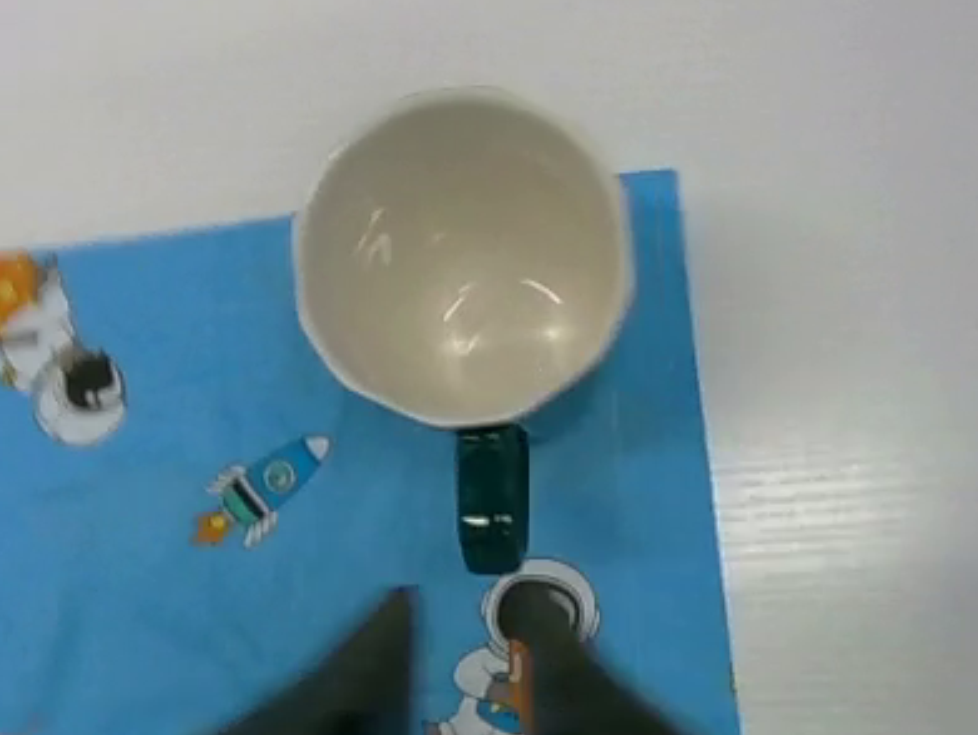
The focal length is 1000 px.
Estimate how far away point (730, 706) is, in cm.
33.0
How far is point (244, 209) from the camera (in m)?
0.36
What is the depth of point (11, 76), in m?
0.38
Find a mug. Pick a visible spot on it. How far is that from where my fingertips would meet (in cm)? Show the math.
Where the fingertips would meet: pixel (468, 607), depth: about 14.9 cm
Mug: pixel (462, 252), depth: about 24.4 cm
Forward = object depth - fingertip depth = 24.4 - 14.9 = 9.5 cm
Right of the fingertips: about -0.5 cm
Down from the fingertips: about -7.5 cm
Total distance = sqrt(forward^2 + right^2 + down^2) = sqrt(9.5^2 + (-0.5)^2 + (-7.5)^2) = 12.1 cm
